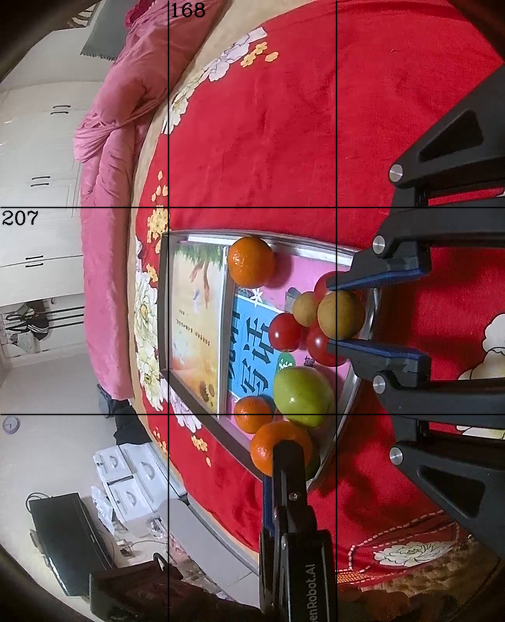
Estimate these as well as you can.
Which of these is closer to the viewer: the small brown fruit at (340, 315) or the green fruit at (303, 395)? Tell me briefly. Pretty sure it's the small brown fruit.
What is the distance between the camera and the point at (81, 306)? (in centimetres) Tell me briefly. Close to 245.8 cm.
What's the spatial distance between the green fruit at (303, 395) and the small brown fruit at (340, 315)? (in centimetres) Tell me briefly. Around 6.9 cm, point to point.
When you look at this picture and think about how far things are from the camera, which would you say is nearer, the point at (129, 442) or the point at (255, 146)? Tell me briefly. It's the point at (255, 146).
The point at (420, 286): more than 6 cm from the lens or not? Yes
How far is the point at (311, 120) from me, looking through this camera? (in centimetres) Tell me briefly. 14.8 cm from the camera.
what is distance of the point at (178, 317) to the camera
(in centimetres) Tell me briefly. 32.3 cm or so.
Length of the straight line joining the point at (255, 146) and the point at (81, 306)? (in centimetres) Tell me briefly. It comes to 340.7 cm.
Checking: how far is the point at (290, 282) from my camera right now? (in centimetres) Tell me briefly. 19.0 cm.
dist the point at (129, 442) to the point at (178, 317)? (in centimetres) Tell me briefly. Looks like 152.5 cm.
